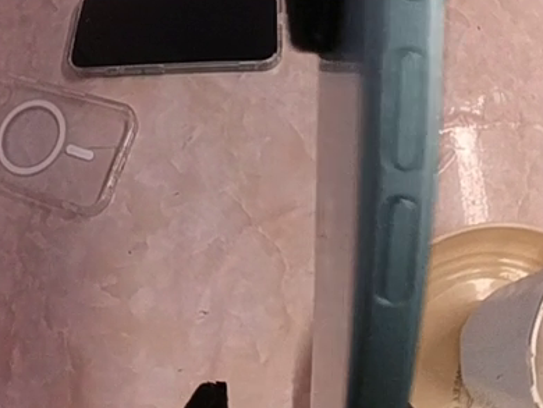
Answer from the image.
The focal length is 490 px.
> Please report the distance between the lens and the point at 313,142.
The depth is 12.1 inches.
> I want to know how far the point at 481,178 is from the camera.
11.7 inches from the camera.
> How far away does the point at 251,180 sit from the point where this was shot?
Depth: 11.8 inches.
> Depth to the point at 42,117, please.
12.4 inches from the camera.
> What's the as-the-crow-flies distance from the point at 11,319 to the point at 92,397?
I get 2.8 inches.
